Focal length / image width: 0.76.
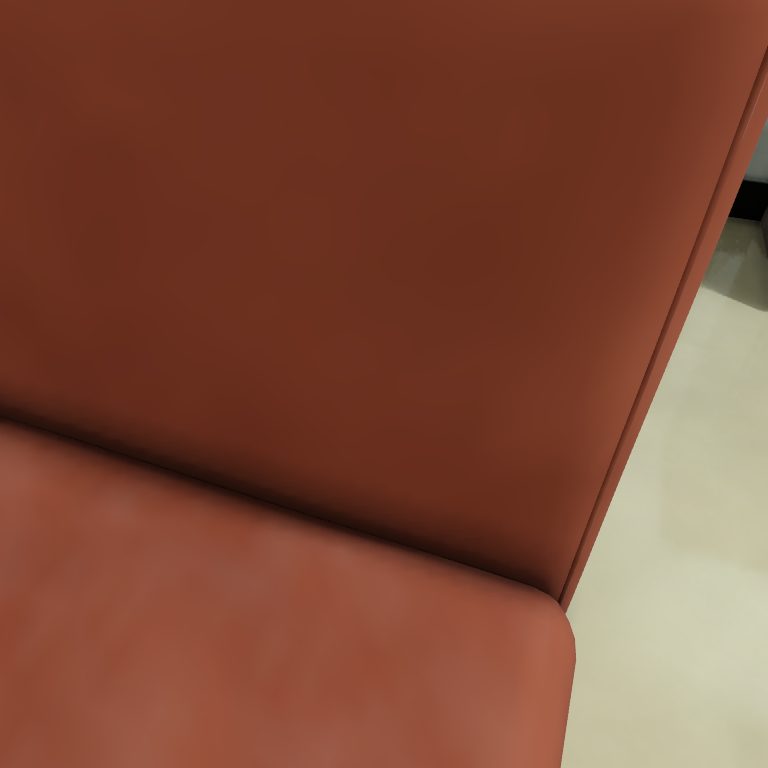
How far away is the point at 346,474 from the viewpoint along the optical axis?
0.408 metres

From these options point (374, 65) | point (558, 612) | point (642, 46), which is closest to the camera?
point (642, 46)

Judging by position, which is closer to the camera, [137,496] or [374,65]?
[374,65]

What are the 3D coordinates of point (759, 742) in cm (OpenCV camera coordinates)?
(41.9, 40.0, 66.4)

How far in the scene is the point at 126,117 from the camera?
0.289 meters

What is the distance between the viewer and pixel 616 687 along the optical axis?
70.9 centimetres

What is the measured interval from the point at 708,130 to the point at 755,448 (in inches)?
37.33

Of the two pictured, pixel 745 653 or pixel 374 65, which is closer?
pixel 374 65

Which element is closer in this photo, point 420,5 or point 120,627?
point 420,5

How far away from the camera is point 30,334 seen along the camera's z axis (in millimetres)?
442

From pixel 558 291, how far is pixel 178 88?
19.4 centimetres

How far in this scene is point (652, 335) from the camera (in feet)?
0.884

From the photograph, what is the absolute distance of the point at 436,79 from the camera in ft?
0.743

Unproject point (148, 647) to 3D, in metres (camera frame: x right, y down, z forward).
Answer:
(-0.143, 0.160, 0.362)

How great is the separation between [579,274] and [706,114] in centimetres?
7.3

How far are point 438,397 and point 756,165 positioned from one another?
1.600 metres

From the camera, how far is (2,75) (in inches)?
11.79

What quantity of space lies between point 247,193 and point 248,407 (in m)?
0.157

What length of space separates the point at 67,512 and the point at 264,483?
143 millimetres

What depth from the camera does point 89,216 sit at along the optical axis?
34.1 centimetres

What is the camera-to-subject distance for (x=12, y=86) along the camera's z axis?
30.2 cm

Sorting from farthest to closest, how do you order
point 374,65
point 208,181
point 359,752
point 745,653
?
point 745,653 > point 359,752 > point 208,181 > point 374,65

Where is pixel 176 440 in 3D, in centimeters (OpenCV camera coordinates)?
(-16.1, 4.4, 46.2)
